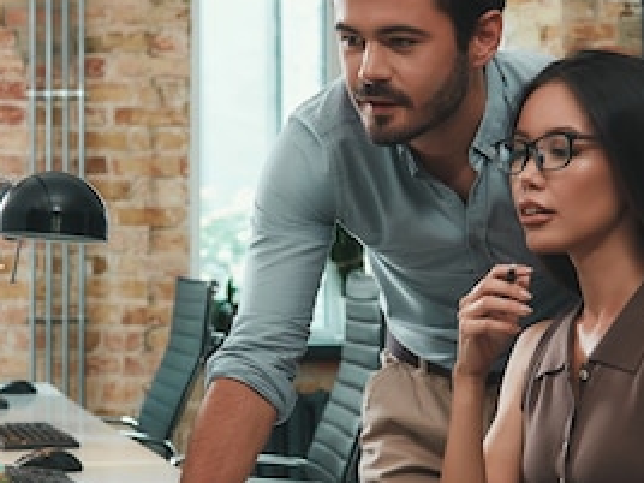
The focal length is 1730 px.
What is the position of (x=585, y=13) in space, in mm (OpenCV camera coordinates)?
(960, -833, 6297)

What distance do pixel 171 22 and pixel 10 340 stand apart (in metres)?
1.19

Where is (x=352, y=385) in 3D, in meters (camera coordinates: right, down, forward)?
(0.07, 0.33, 4.00)

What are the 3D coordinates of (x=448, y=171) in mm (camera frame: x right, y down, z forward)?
(185, -102, 2532)

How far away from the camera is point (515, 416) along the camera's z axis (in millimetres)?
2216

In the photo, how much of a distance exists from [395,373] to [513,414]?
0.56 metres

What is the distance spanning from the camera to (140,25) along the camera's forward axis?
5.82 meters

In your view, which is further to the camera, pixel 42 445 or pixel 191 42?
pixel 191 42

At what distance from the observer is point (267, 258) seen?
2479 mm

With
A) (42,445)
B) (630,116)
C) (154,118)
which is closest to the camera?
(630,116)

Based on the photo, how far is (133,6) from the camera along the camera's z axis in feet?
19.1

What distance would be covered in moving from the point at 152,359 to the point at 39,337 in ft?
1.26

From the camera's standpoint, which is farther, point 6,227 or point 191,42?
point 191,42

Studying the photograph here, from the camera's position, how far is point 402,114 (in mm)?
2203

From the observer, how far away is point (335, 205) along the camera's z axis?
2.56 meters

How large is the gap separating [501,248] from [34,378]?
3.45 metres

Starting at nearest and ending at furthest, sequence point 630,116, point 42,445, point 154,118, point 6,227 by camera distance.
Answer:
point 630,116, point 6,227, point 42,445, point 154,118

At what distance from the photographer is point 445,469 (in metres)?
2.15

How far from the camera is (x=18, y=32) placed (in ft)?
18.8

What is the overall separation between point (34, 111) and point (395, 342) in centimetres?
314

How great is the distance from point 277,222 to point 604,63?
0.63m

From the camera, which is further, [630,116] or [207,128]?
[207,128]

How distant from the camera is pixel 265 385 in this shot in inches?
91.7
